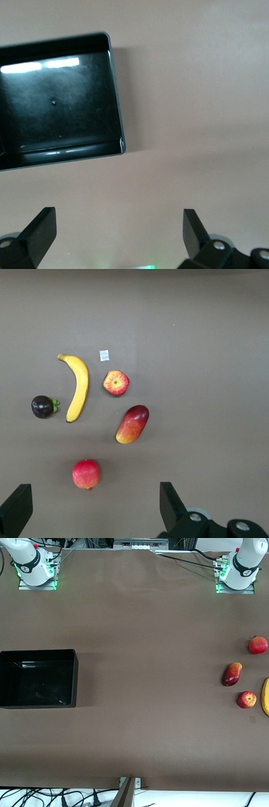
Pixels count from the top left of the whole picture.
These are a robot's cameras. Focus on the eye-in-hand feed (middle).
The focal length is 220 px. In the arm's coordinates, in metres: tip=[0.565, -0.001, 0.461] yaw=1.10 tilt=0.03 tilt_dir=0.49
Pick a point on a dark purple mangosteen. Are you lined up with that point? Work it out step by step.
Dark purple mangosteen: pixel (42, 406)
Going straight down, the gripper lands at: (103, 410)
Offset right in the image ~ -0.160 m
Offset up in the image ~ 0.019 m
Image right, in the arm's axes = (cos(yaw), sin(yaw)) = (cos(1.10), sin(1.10)) = (0.454, 0.891)
Image up, in the arm's axes = (-sin(yaw), cos(yaw)) = (-0.891, 0.454)
Move = offset right * image right + offset up * image up = -0.160 * (0.454, 0.891) + 0.019 * (-0.891, 0.454) = (-0.090, -0.134) m
Goal = tip + move = (0.565, -0.001) + (-0.090, -0.134) = (0.475, -0.135) m
Length of the move = sqrt((-0.090)**2 + (-0.134)**2) = 0.161 m
Lined up (within 0.02 m)? 0.161 >= 0.02, so no
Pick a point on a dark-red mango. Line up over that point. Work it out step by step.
Dark-red mango: pixel (132, 424)
Going straight down, the gripper lands at: (103, 410)
Offset right in the image ~ 0.075 m
Offset up in the image ~ -0.033 m
Image right, in the arm's axes = (cos(yaw), sin(yaw)) = (cos(1.10), sin(1.10)) = (0.454, 0.891)
Image up, in the arm's axes = (-sin(yaw), cos(yaw)) = (-0.891, 0.454)
Move = offset right * image right + offset up * image up = 0.075 * (0.454, 0.891) + (-0.033) * (-0.891, 0.454) = (0.063, 0.052) m
Goal = tip + move = (0.565, -0.001) + (0.063, 0.052) = (0.628, 0.051) m
Length of the move = sqrt(0.063**2 + 0.052**2) = 0.082 m
Lined up to begin with (within 0.02 m)? 0.082 >= 0.02, so no
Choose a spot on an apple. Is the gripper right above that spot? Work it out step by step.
Apple: pixel (116, 383)
Going straight down, the gripper lands at: (103, 410)
Offset right in the image ~ 0.034 m
Offset up in the image ~ 0.078 m
Image right, in the arm's axes = (cos(yaw), sin(yaw)) = (cos(1.10), sin(1.10)) = (0.454, 0.891)
Image up, in the arm's axes = (-sin(yaw), cos(yaw)) = (-0.891, 0.454)
Move = offset right * image right + offset up * image up = 0.034 * (0.454, 0.891) + 0.078 * (-0.891, 0.454) = (-0.054, 0.066) m
Goal = tip + move = (0.565, -0.001) + (-0.054, 0.066) = (0.511, 0.065) m
Length of the move = sqrt((-0.054)**2 + 0.066**2) = 0.085 m
Lined up (within 0.02 m)? 0.085 >= 0.02, so no
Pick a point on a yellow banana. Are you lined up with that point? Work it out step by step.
Yellow banana: pixel (78, 388)
Going straight down, the gripper lands at: (103, 410)
Offset right in the image ~ -0.066 m
Offset up in the image ~ 0.066 m
Image right, in the arm's axes = (cos(yaw), sin(yaw)) = (cos(1.10), sin(1.10)) = (0.454, 0.891)
Image up, in the arm's axes = (-sin(yaw), cos(yaw)) = (-0.891, 0.454)
Move = offset right * image right + offset up * image up = -0.066 * (0.454, 0.891) + 0.066 * (-0.891, 0.454) = (-0.089, -0.029) m
Goal = tip + move = (0.565, -0.001) + (-0.089, -0.029) = (0.476, -0.030) m
Length of the move = sqrt((-0.089)**2 + (-0.029)**2) = 0.094 m
Lined up (within 0.02 m)? 0.094 >= 0.02, so no
